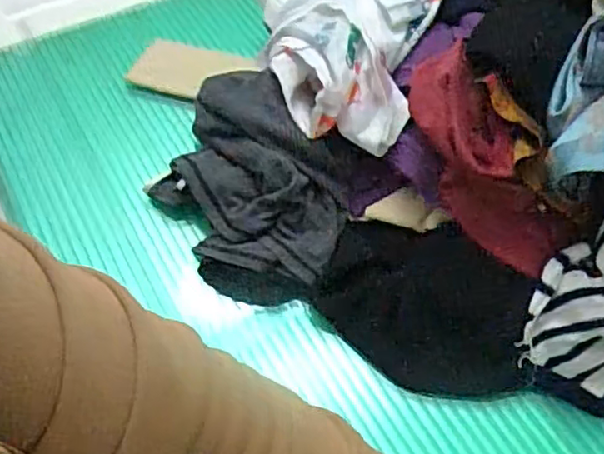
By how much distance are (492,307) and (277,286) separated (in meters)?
0.188

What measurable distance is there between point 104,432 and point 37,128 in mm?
506

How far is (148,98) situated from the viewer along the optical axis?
731 millimetres

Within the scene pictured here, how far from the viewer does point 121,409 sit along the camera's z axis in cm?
28.8

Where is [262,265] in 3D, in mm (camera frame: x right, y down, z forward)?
(-36, 35, 609)

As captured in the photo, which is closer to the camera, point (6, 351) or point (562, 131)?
point (6, 351)

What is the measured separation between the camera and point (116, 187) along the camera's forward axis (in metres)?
0.678

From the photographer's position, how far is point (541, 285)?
1.801ft

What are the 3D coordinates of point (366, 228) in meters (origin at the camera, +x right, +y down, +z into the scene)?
(0.061, 0.002, 0.632)

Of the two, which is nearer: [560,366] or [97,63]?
[560,366]

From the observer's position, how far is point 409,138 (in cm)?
60.6

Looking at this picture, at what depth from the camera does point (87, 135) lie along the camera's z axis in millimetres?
705

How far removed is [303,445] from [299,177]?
1.021 feet

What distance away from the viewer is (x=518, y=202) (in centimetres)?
56.2

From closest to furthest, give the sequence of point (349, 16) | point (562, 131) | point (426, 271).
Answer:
point (562, 131)
point (426, 271)
point (349, 16)

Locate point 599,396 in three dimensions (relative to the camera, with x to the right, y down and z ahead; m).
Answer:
(0.239, 0.137, 0.535)

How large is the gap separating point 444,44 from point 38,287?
0.490 metres

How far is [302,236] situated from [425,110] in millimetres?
157

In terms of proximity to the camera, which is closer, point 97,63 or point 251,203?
point 251,203

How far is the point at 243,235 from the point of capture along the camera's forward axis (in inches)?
24.43

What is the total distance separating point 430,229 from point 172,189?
252mm

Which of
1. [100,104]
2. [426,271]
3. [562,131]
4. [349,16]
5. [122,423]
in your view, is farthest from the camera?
[100,104]

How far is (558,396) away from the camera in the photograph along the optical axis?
54.5 cm
